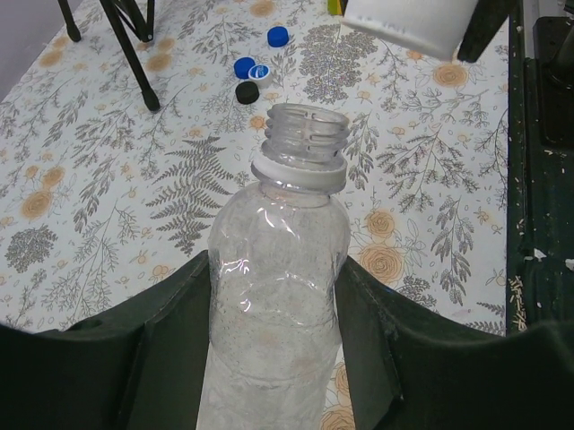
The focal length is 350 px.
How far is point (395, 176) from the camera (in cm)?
37.1
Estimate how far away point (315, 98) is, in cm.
43.9
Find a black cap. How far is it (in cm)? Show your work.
Pixel: (246, 91)
Edges: (236, 96), (257, 89)
Size in pixels = √((257 - 236)² + (96 - 89)²) = 22 px
Actual size ≈ 2.9 cm
Depth = focal length × actual size / size in pixels = 350 × 2.9 / 22 = 46.1 cm
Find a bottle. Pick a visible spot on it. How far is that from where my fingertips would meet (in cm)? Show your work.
Where the fingertips would meet: at (276, 260), depth ≈ 14.9 cm
Bottle: at (280, 237), depth ≈ 11.7 cm
Forward = object depth - fingertip depth = 11.7 - 14.9 = -3.2 cm
Right of the fingertips ≈ 0.1 cm
Down from the fingertips ≈ -1.1 cm
Total distance = √(forward² + right² + down²) = √((-3.2)² + 0.1² + (-1.1)²) = 3.4 cm
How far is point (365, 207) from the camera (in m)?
0.360
